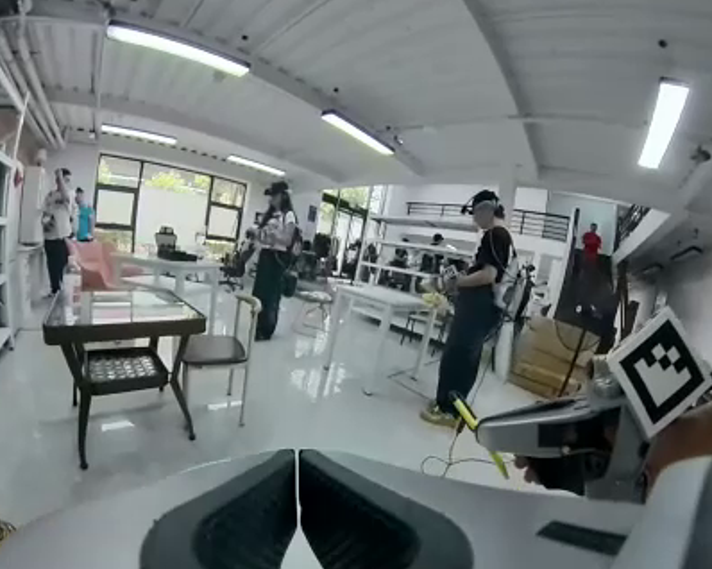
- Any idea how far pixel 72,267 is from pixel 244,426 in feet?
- around 3.8 ft
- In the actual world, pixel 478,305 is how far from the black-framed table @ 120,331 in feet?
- around 6.2 ft
